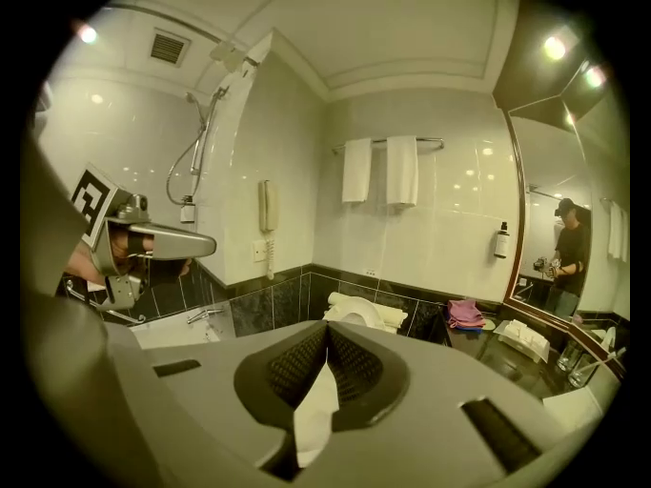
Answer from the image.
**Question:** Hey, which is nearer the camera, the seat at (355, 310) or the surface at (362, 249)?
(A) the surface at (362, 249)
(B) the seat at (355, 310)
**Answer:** B

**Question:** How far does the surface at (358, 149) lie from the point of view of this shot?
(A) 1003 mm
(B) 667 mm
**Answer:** B

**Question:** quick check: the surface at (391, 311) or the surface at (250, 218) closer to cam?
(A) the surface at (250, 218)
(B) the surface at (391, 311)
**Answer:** A

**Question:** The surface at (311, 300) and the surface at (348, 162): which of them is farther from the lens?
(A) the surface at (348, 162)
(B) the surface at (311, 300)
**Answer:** B

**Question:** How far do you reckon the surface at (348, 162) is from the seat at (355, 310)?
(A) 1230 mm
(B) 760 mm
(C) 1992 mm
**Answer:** B

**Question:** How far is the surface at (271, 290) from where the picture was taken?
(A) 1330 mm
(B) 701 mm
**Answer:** B

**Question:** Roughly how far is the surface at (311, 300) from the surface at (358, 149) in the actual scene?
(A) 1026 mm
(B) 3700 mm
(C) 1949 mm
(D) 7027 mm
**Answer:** A

